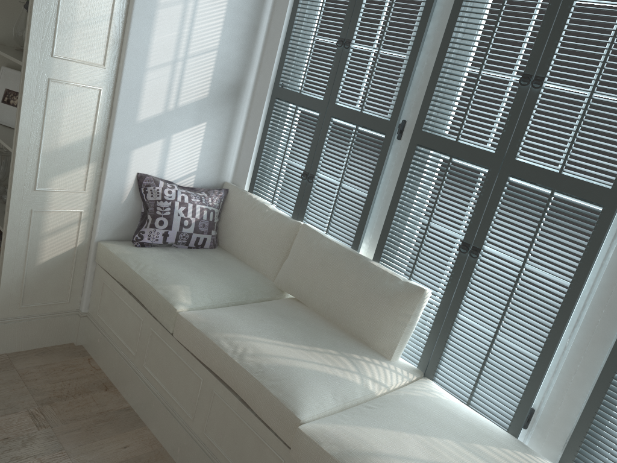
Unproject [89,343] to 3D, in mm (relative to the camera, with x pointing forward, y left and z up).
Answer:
(2837, 1163, -593)

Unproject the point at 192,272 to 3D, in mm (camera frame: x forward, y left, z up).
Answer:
(2568, 557, -195)

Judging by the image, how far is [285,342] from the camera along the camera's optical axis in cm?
216

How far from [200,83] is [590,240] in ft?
6.53

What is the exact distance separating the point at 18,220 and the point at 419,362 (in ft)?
6.31

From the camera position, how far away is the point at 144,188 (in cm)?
277

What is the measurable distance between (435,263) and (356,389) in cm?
63

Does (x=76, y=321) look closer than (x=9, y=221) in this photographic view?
No

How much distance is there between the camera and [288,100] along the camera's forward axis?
2839 mm

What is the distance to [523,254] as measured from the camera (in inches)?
78.6

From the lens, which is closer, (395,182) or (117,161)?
(395,182)

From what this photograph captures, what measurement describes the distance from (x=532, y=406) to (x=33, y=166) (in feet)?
7.69

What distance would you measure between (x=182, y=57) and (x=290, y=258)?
1147 millimetres

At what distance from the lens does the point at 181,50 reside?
266 cm

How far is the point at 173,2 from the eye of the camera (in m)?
2.54

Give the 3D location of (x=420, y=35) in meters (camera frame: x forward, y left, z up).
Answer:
(2.28, -0.48, 0.84)

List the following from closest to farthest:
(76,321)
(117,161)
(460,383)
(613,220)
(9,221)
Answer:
(613,220) < (460,383) < (9,221) < (117,161) < (76,321)

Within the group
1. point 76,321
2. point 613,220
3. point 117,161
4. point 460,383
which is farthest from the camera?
point 76,321

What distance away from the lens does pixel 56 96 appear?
238cm

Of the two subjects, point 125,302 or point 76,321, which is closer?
point 125,302

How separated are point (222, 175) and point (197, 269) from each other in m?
0.73

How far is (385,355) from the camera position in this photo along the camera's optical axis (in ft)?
7.43

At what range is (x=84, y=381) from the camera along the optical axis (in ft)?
8.58
